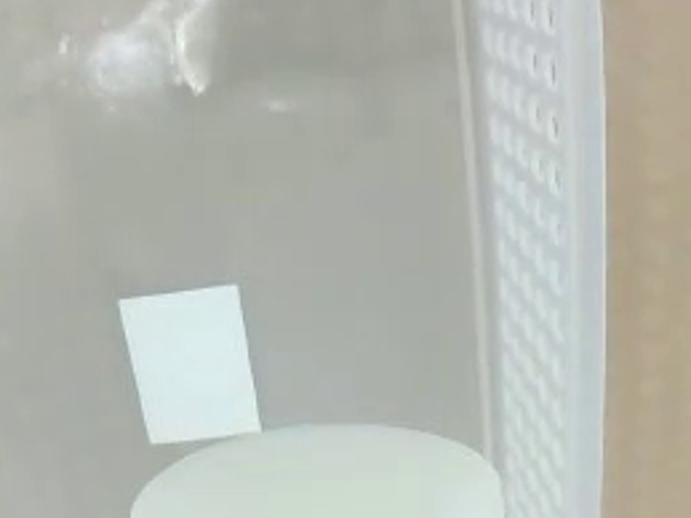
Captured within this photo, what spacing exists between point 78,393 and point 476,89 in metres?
0.147

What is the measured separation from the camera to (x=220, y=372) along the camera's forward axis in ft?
0.936

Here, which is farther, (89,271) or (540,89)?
(89,271)

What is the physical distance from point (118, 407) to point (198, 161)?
8.1 centimetres

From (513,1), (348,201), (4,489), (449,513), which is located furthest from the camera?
(4,489)

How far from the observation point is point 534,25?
0.668 ft

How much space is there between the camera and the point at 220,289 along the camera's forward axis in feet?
0.904

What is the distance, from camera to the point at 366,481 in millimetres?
135

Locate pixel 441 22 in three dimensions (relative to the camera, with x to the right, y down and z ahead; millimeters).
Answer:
(25, -63, 252)

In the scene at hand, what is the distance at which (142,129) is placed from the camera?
0.845 feet

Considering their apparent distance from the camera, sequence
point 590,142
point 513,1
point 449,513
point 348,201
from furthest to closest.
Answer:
point 348,201
point 513,1
point 590,142
point 449,513

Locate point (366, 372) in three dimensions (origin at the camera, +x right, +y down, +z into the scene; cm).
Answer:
(0.6, 3.4, 28.9)

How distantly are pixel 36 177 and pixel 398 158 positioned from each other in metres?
0.100

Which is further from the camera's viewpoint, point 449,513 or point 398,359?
point 398,359

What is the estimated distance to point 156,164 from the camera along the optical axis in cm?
26.1

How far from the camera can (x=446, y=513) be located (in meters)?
0.127

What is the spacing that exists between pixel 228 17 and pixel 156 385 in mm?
111

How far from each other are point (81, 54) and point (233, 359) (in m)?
0.099

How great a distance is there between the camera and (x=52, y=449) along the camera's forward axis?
29.1cm

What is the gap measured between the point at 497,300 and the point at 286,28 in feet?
0.319

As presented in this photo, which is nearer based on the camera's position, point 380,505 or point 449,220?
point 380,505

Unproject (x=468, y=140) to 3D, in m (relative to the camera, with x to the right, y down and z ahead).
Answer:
(0.034, -0.033, 0.264)

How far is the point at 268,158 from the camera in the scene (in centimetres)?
26.3
